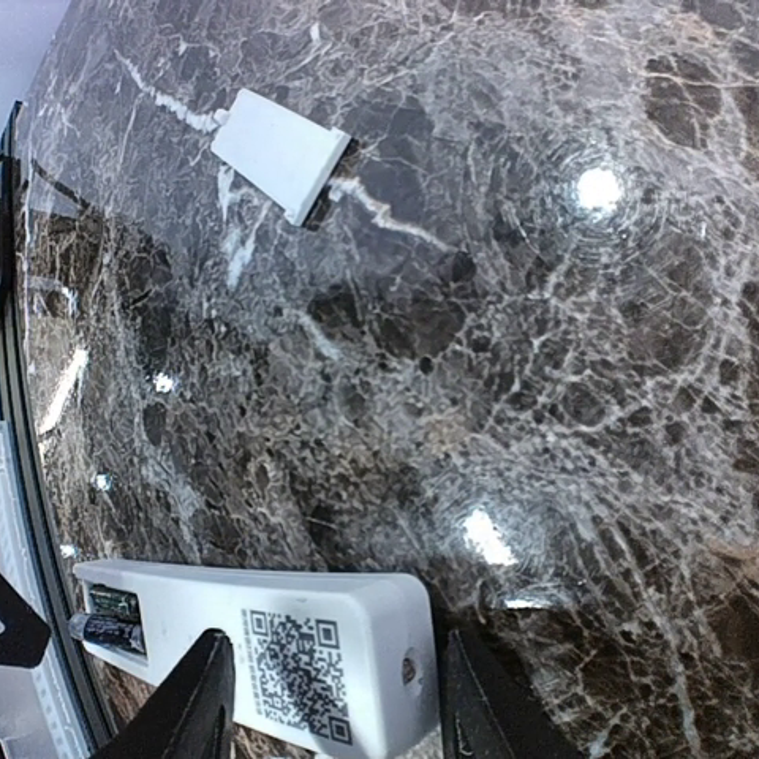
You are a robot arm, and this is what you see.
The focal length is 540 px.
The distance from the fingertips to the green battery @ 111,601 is 10cm.
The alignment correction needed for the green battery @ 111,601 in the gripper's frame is 8cm to the left and 5cm down.
